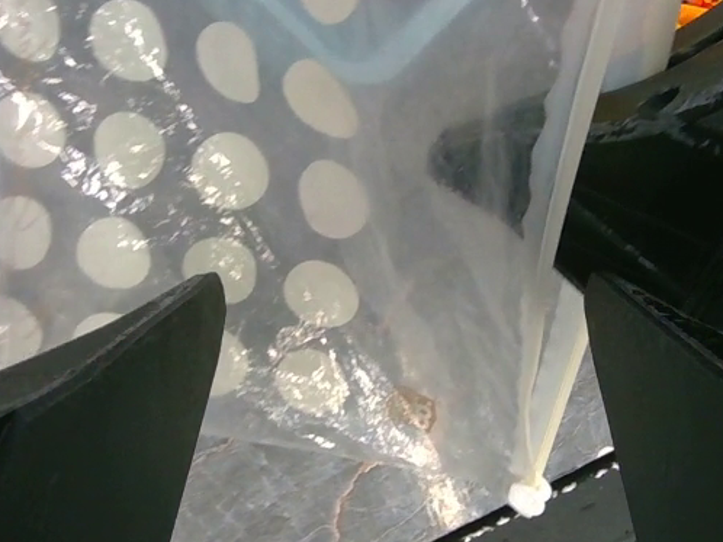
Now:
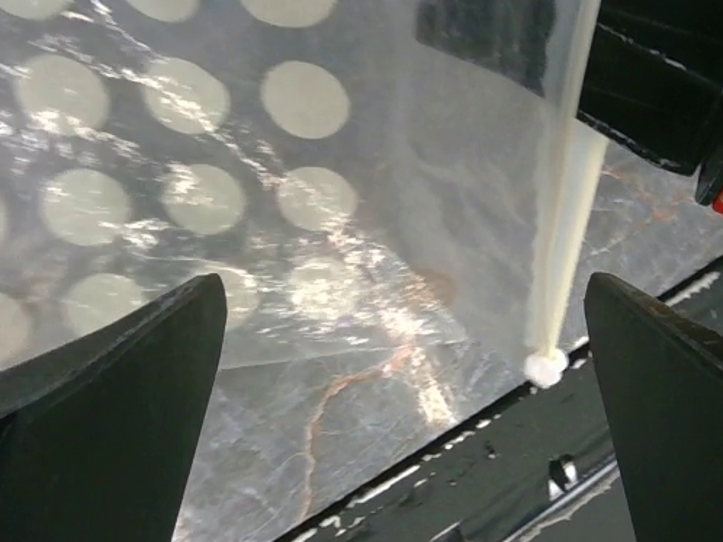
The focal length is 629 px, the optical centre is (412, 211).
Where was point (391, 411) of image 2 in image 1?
[416, 496]
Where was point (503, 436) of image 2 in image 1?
[521, 536]
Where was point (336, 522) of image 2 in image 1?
out of view
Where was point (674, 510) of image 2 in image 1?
on the gripper
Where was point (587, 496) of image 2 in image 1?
out of view
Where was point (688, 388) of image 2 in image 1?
on the gripper
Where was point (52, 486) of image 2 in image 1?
on the gripper
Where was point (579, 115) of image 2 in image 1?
moved
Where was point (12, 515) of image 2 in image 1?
on the gripper
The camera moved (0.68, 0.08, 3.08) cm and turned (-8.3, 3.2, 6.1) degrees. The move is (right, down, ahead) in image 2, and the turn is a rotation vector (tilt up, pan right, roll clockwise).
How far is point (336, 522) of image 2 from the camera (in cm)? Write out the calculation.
Same point in image 1: out of view, so can't triangulate
Estimated depth: about 28.5 cm
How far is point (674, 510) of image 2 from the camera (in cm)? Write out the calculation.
Same point in image 1: it moves with the camera, so can't triangulate
Estimated depth: about 10.1 cm
